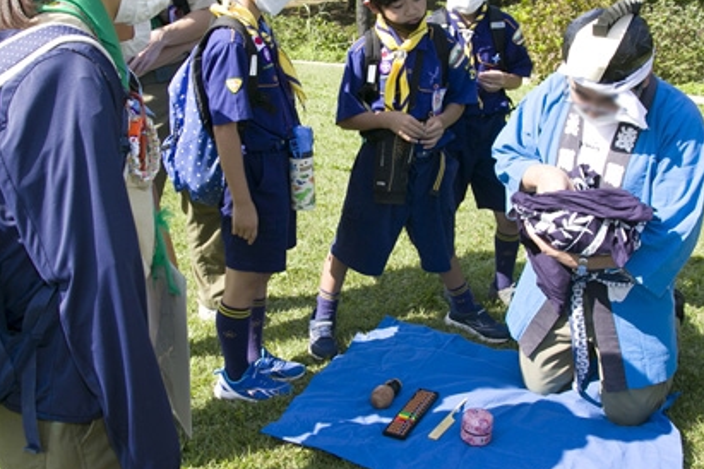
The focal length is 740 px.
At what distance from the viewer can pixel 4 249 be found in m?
1.42

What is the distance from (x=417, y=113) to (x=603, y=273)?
4.00 ft

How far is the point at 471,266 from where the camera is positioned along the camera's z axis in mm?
5183

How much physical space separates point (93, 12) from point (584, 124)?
2.28 meters

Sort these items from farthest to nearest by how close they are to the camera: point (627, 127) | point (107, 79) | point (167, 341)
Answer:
1. point (627, 127)
2. point (167, 341)
3. point (107, 79)

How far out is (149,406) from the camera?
1.46 meters

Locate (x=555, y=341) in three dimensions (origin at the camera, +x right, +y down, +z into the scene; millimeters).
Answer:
(958, 502, 3532)

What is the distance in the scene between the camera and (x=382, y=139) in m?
3.77

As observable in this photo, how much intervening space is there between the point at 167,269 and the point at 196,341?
224 centimetres

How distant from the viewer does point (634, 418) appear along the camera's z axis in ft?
10.9

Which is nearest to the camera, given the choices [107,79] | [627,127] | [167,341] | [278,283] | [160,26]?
[107,79]

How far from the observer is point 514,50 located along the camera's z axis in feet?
14.4

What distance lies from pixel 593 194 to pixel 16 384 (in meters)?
2.26

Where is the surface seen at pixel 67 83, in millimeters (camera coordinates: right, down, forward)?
(-508, -271, 1313)

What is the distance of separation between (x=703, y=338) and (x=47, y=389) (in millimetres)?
3671

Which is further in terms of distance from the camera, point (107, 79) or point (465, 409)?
point (465, 409)

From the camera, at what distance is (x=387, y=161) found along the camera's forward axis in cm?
376

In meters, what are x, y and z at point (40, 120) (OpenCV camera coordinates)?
(-0.55, -0.20, 1.30)

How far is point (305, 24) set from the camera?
741 inches

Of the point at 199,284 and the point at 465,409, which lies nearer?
the point at 465,409

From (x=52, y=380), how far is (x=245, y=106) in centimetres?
169

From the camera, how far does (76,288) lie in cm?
136

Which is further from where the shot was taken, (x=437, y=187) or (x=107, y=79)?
(x=437, y=187)
